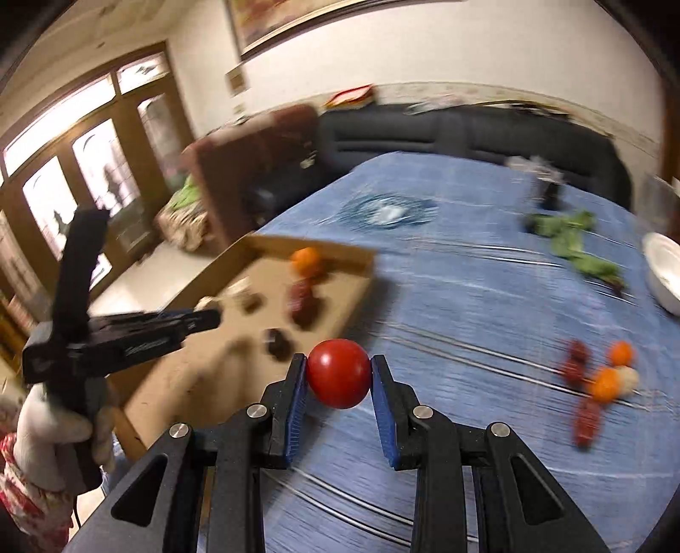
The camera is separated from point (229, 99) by 1.929 m.
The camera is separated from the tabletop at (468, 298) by 0.242 m.
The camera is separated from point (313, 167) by 1.463 m.
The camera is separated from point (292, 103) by 1.652 m.
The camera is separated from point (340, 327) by 0.212 m.
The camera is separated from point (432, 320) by 0.235 m.
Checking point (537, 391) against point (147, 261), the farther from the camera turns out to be point (147, 261).
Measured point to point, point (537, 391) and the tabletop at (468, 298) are 0.118 m apart.
